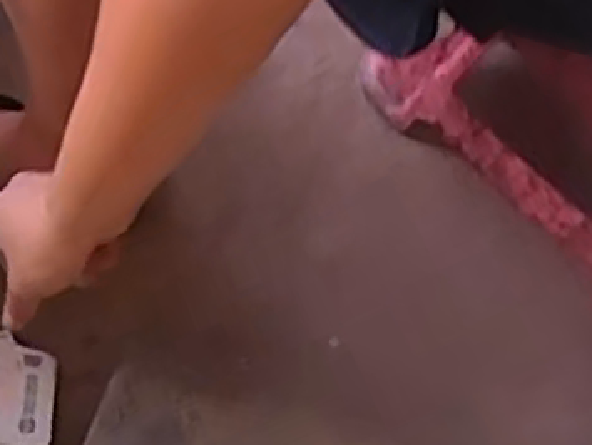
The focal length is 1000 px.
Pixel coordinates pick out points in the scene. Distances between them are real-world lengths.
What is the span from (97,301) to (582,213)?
382 millimetres

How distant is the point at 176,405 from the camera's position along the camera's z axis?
2.371ft

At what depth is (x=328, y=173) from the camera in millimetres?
892

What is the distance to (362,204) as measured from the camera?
892mm

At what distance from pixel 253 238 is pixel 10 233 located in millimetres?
308

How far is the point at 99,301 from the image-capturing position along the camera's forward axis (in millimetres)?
814

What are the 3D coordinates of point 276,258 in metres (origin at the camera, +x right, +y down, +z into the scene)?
(-0.017, 0.031, 0.869)

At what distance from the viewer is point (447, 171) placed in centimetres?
89.8

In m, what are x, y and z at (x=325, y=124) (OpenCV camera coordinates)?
(0.025, -0.087, 0.894)

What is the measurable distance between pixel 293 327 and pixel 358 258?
0.285ft

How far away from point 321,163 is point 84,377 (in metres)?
0.277

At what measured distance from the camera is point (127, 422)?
69.8 cm

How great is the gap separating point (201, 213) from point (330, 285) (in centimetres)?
12.5

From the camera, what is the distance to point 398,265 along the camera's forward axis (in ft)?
2.886

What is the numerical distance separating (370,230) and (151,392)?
0.265 meters

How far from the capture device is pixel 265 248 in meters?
0.868

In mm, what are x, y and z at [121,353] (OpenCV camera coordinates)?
(-143, 107, 814)

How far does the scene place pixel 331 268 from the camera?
874 mm
